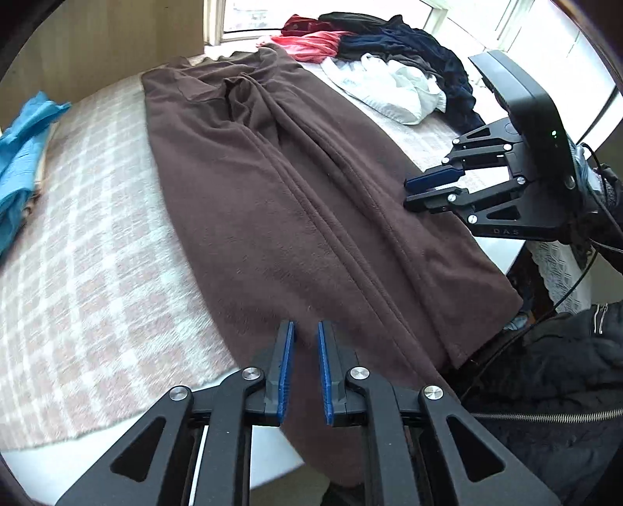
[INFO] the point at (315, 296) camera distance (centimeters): 14.1
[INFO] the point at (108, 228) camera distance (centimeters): 14.6
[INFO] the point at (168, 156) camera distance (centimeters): 17.9
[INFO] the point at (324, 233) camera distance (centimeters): 15.6
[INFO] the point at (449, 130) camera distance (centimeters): 32.2
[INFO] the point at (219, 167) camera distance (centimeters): 17.4
